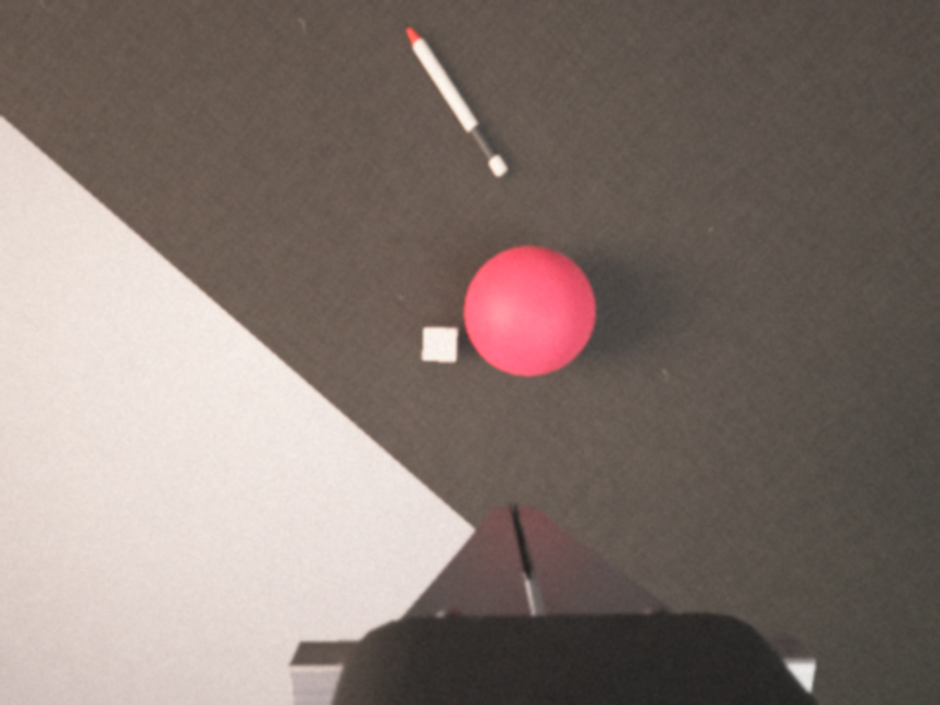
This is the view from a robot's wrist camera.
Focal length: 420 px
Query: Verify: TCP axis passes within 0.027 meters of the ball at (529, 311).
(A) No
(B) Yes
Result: A
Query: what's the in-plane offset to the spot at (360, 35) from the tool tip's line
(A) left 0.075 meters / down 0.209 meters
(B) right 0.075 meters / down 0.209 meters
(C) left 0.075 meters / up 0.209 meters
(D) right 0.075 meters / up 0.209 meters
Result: C
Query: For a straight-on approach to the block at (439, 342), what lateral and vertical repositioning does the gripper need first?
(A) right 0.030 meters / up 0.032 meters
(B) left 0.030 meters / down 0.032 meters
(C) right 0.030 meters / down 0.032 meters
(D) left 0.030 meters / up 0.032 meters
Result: D
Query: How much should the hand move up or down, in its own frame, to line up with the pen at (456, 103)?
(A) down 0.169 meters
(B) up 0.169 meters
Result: B
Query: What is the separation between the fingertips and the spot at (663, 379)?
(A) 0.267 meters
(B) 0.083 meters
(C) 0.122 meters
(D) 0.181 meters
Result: D
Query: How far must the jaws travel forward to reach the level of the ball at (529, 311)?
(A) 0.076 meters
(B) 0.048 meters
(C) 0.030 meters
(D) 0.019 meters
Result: A
